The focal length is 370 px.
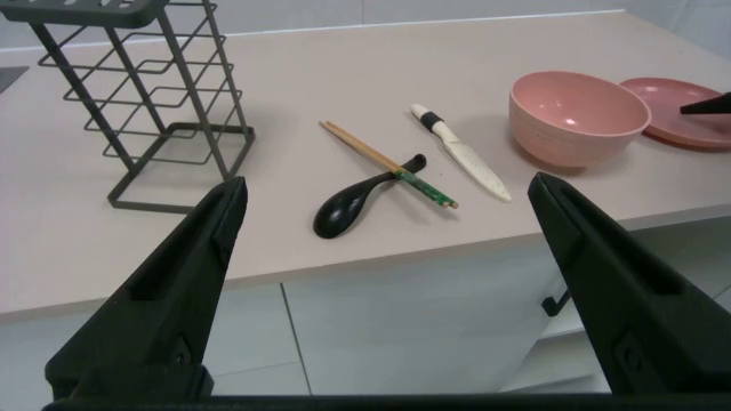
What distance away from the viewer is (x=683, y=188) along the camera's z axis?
1.375 ft

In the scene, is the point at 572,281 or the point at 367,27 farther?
the point at 367,27

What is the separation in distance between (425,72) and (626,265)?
60.0 centimetres

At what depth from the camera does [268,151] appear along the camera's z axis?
0.47 m

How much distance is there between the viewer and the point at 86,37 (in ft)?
2.31

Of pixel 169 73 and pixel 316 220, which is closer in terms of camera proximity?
pixel 316 220

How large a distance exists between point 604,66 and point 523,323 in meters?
0.47

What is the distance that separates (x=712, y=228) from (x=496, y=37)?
19.64 inches

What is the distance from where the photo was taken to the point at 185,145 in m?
0.48

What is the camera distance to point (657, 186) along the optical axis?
1.380 ft

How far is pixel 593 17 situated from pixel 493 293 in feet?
2.45

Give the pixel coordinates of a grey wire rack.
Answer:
(144,97)

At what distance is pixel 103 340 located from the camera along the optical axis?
0.228 feet

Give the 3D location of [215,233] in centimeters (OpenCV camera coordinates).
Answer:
(-4.1, 0.6, 10.2)

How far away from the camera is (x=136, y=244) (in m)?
0.36

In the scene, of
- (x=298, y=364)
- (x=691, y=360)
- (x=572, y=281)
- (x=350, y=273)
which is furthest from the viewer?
(x=298, y=364)

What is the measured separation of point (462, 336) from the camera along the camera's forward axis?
21.75 inches

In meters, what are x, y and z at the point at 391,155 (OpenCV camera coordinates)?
(0.033, -0.067, 0.464)
